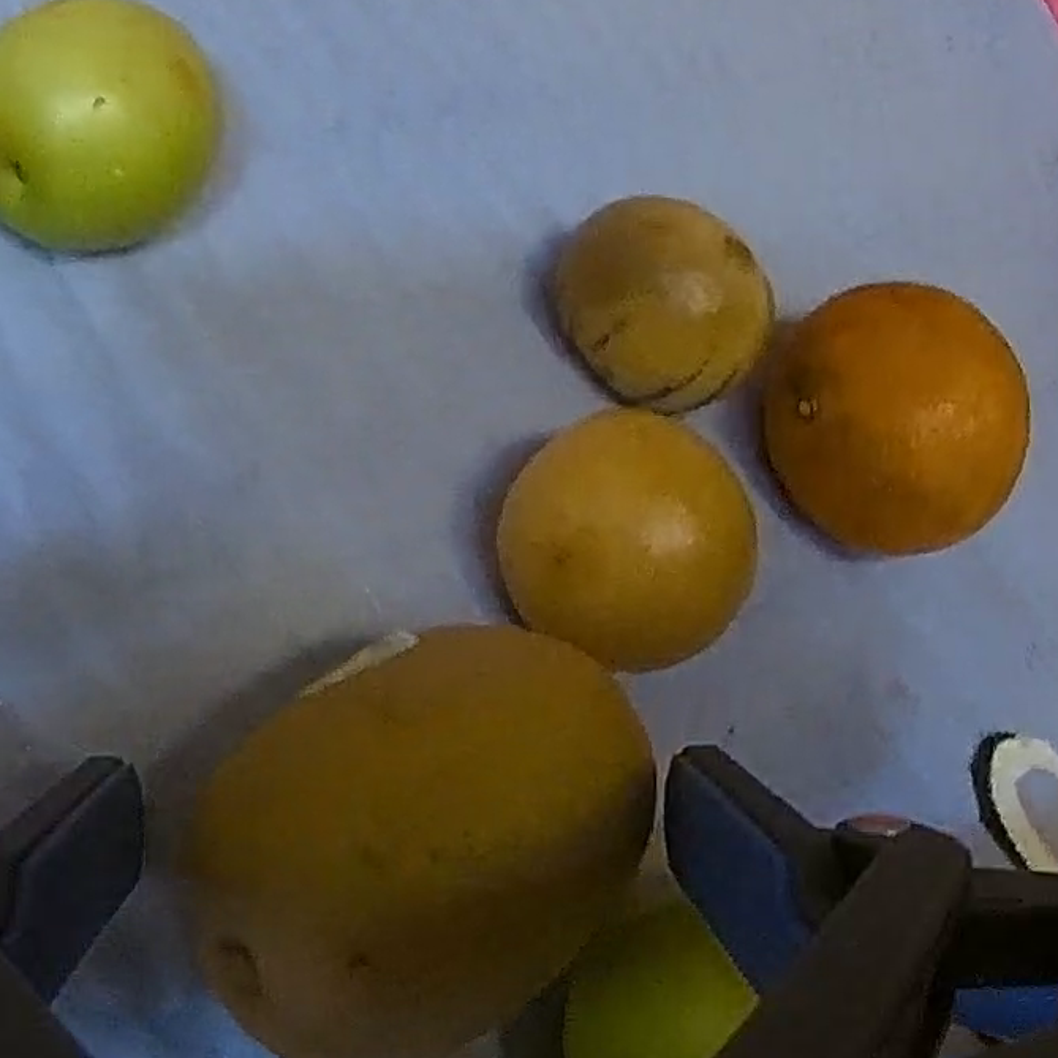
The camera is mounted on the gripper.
Report the depth value at the yellow fruit at (394,865).
Answer:
About 127 mm from the camera.
Estimate the yellow fruit at (394,865)'s real width, not how big it looks in the image.
Answer:
Around 62 mm, I'd say.
